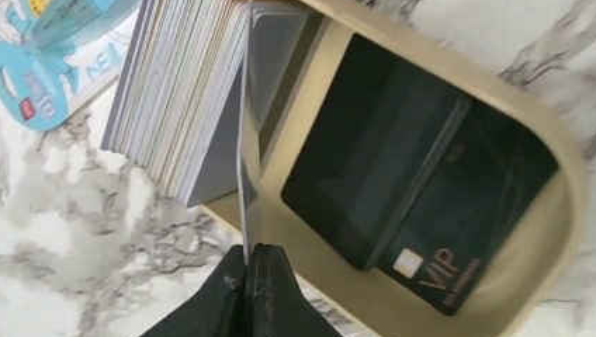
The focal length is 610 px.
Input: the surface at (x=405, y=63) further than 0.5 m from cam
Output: no
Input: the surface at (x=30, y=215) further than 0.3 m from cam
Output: yes
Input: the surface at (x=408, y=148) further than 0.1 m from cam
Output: yes
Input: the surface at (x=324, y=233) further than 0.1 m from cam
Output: yes
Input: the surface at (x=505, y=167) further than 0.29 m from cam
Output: no
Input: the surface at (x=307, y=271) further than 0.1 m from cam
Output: yes
